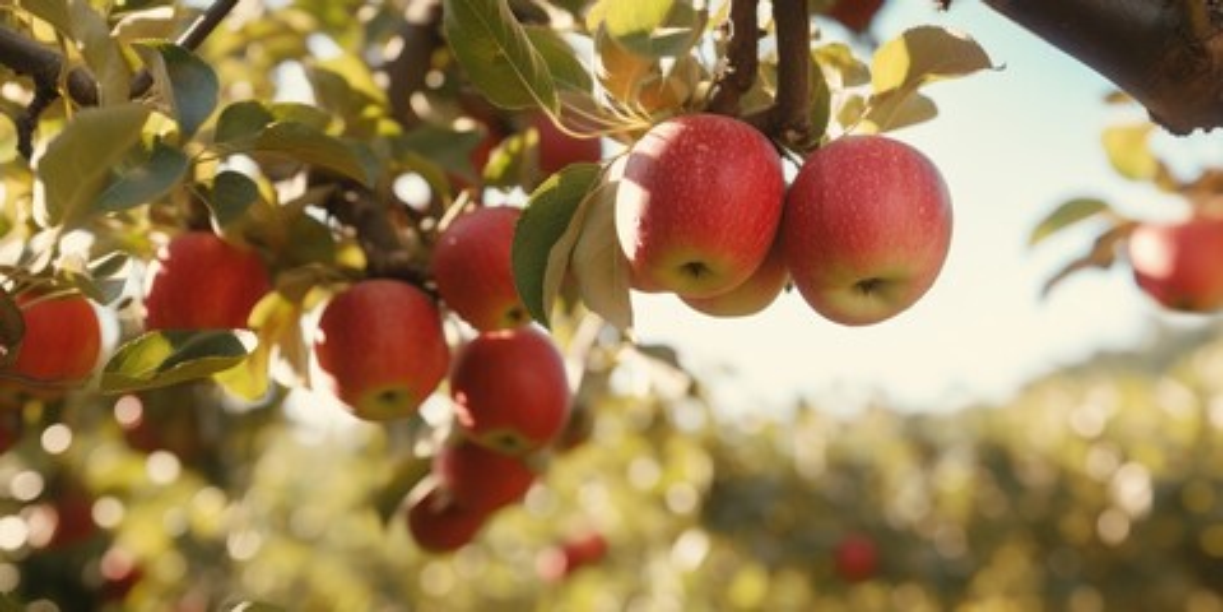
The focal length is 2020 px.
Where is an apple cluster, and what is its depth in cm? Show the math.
Position in the image: (477, 373)
Edges: (439, 235), (482, 524)
Size in pixels = √((482 − 439)² + (524 − 235)²) = 292 px
Actual size ≈ 16.2 cm
Distance = focal length × actual size / size in pixels = 2020 × 16.2 / 292 = 112.1 cm
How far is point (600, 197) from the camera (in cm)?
91.8
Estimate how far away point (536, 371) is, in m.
1.177
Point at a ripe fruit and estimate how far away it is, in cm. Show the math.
Position in the image: (865, 228)
Edges: (844, 322), (885, 138)
Size in pixels = √((885 − 844)² + (322 − 138)²) = 189 px
Actual size ≈ 8.2 cm
Distance = focal length × actual size / size in pixels = 2020 × 8.2 / 189 = 87.6 cm
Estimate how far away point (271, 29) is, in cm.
141.0
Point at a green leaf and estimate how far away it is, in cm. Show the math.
Position in the image: (549, 235)
Edges: (531, 314), (574, 164)
Size in pixels = √((574 − 531)² + (314 − 164)²) = 156 px
Actual size ≈ 7.0 cm
Distance = focal length × actual size / size in pixels = 2020 × 7.0 / 156 = 90.6 cm
